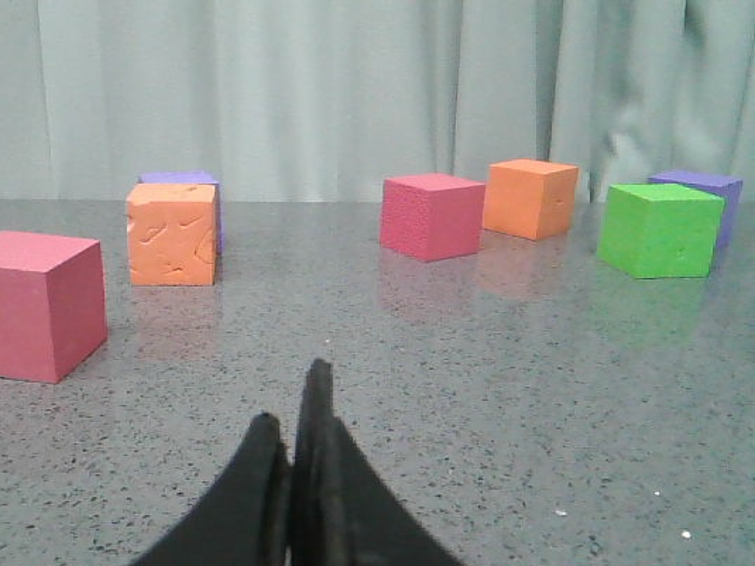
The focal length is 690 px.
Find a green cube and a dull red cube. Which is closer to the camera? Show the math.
Green cube: at (659, 232), depth ≈ 52.6 cm
Dull red cube: at (23, 295), depth ≈ 34.2 cm
Compare the depths: 34.2 < 52.6
Answer: dull red cube
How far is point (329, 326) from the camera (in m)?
0.43
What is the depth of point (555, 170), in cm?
63.5
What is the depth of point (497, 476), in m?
0.29
